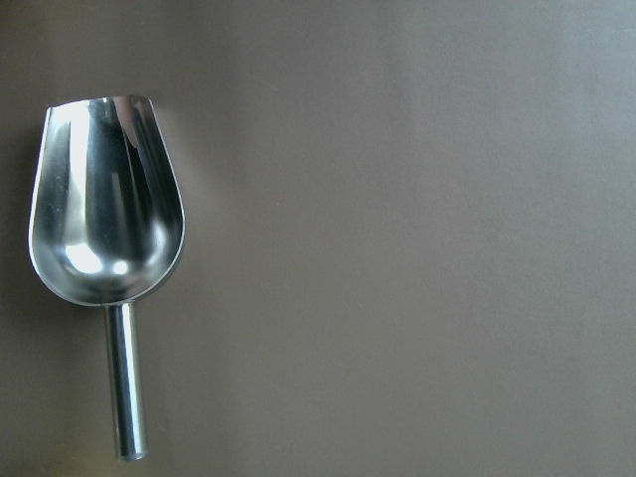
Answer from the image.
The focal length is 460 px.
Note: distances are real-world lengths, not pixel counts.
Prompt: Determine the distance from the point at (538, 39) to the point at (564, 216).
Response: 13.5 cm

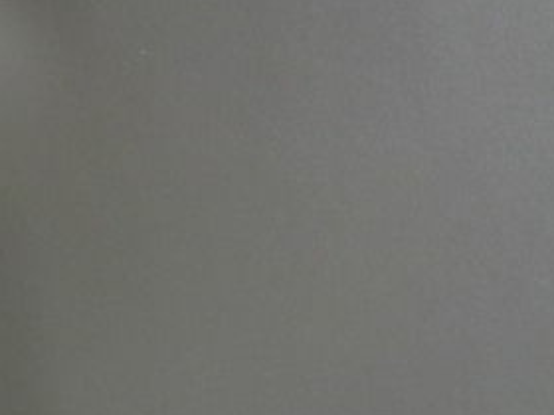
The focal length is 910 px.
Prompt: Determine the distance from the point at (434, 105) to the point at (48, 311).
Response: 16.1 cm

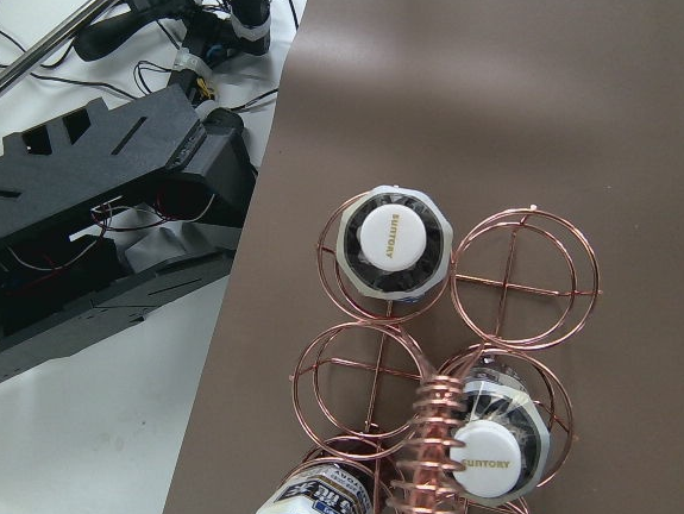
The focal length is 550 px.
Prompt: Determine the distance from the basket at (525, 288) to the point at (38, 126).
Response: 46.7 cm

